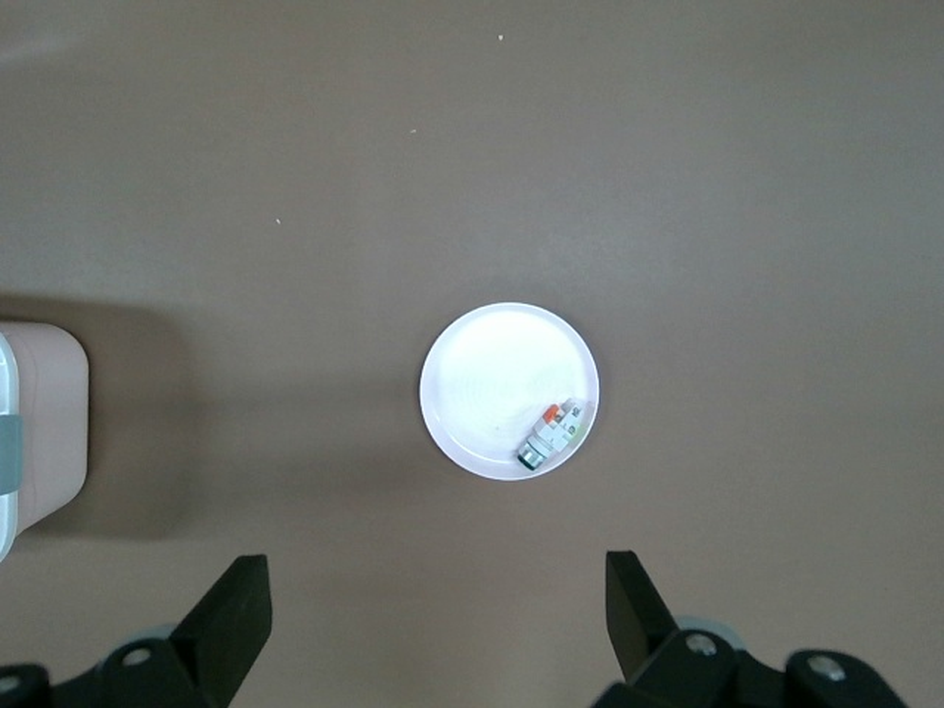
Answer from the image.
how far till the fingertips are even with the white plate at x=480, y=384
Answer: around 44.0 centimetres
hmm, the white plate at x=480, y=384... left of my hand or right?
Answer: right
